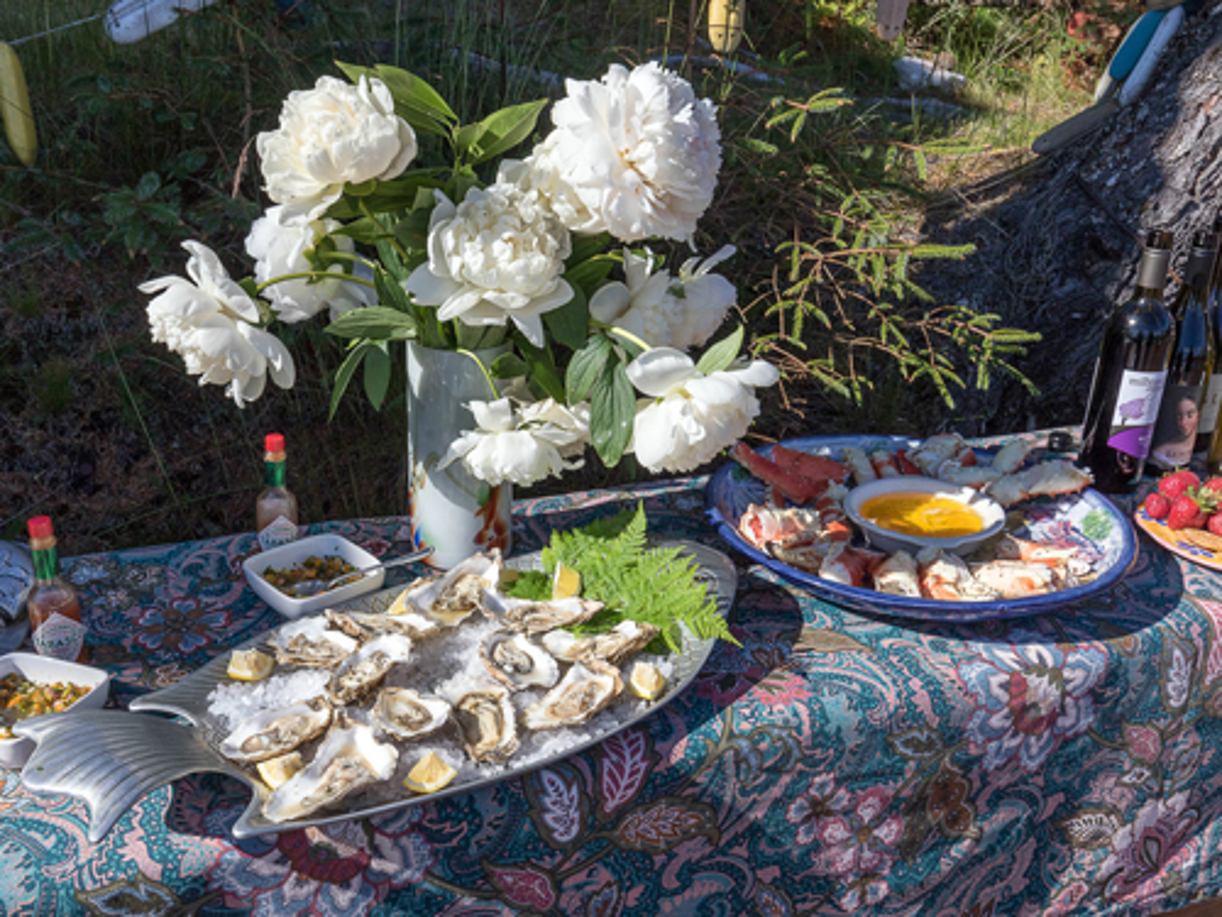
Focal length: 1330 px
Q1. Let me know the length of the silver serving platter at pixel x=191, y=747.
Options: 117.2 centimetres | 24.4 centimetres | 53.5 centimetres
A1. 53.5 centimetres

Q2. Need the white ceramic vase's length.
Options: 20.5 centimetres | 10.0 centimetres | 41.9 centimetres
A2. 20.5 centimetres

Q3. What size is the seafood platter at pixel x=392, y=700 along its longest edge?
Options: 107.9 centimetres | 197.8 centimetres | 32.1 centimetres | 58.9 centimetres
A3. 58.9 centimetres

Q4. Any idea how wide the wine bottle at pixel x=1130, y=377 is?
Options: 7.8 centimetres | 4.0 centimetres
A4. 7.8 centimetres

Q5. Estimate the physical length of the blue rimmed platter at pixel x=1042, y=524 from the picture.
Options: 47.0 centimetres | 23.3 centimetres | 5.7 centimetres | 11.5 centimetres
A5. 47.0 centimetres

